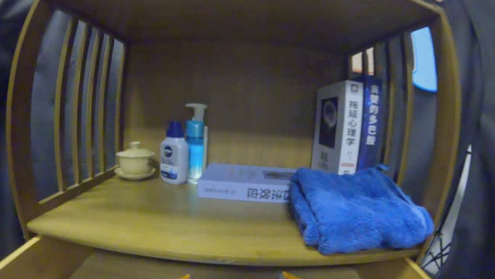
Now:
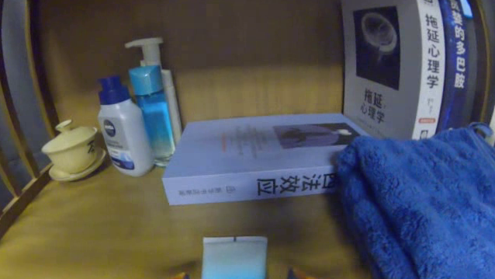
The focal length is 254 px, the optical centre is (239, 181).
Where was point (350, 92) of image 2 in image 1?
[315, 155]
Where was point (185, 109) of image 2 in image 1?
[210, 154]
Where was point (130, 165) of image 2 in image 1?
[174, 176]
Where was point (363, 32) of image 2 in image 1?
[323, 114]
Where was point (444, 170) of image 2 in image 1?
[345, 184]
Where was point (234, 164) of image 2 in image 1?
[236, 180]
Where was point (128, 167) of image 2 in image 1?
[172, 177]
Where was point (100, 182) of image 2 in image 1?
[149, 183]
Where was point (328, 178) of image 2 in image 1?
[287, 193]
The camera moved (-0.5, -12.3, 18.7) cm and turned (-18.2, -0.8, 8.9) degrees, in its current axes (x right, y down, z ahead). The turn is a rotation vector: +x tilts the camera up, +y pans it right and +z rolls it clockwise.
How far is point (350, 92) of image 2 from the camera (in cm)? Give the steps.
Same point in image 1: (315, 155)
Lens distortion: too large to triangulate
Depth by eye ≈ 32.8 cm
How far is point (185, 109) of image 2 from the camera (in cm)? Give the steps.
Same point in image 1: (210, 154)
Lens distortion: too large to triangulate
Depth by eye ≈ 35.7 cm
